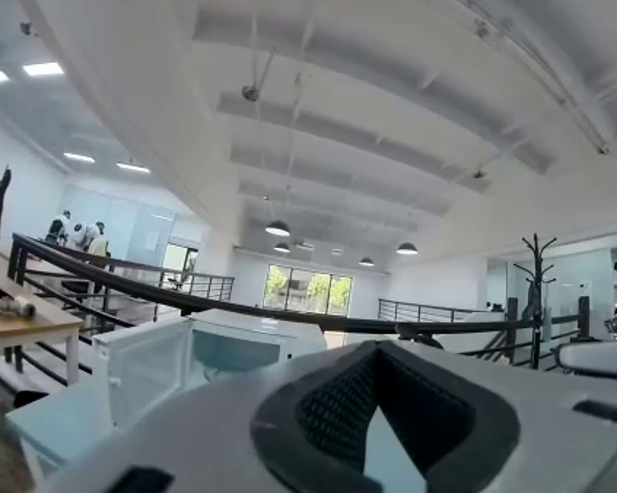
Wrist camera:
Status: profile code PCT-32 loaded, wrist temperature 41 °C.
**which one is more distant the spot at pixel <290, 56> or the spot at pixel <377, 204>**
the spot at pixel <377, 204>

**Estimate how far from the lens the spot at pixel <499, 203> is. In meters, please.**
~3.61 m

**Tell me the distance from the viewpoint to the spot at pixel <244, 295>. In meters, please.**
~6.35 m

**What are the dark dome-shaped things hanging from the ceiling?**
They are pendant lamps.

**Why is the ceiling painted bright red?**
It isn't red; the ceiling is white.

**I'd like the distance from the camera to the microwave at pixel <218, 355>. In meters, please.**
~0.90 m

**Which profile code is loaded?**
PCT-32

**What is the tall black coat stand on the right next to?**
The coat stand is next to the dark railing.

